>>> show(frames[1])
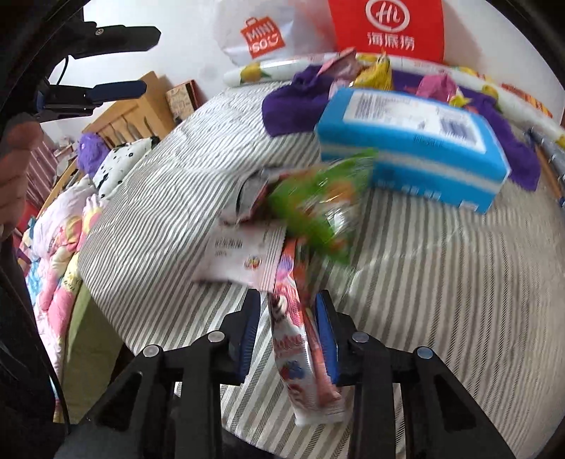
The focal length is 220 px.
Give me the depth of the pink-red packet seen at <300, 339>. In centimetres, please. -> 9.6 cm
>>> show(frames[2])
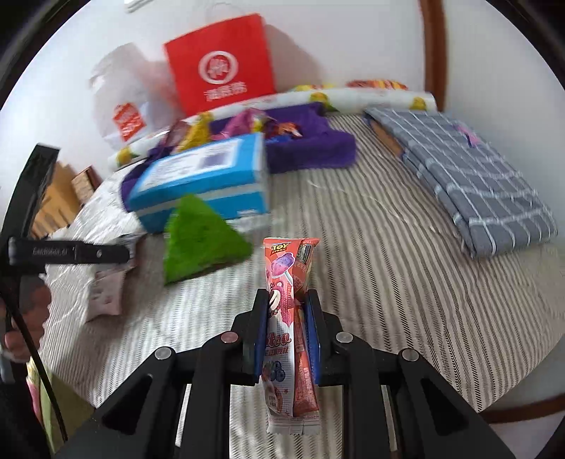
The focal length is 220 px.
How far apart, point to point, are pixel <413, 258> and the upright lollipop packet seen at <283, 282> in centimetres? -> 11.9 cm
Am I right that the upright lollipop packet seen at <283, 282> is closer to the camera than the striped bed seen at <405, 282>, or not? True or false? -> True
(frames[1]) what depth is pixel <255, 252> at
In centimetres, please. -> 13.2 cm
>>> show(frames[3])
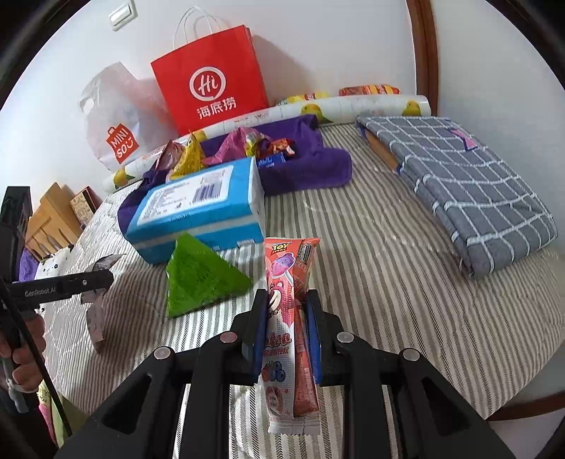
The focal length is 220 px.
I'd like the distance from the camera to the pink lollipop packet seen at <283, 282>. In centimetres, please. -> 11.1 cm
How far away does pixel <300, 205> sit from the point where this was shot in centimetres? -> 25.2 cm
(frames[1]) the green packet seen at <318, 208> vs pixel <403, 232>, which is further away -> Pixel <403, 232>
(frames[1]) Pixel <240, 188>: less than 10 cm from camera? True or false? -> False
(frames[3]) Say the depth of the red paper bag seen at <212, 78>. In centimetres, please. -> 35.5 cm
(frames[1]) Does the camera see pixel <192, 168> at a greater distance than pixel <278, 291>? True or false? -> True
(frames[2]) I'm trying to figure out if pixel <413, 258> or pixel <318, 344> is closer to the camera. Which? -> Pixel <318, 344>
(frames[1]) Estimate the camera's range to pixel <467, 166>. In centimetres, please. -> 10.9 cm
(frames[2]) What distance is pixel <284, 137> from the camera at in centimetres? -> 29.5 cm
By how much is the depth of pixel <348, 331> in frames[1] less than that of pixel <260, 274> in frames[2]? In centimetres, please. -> 9.1 cm
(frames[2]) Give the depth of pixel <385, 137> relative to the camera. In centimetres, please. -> 29.0 cm
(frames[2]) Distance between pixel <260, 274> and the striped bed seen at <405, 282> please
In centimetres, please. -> 11.6 cm
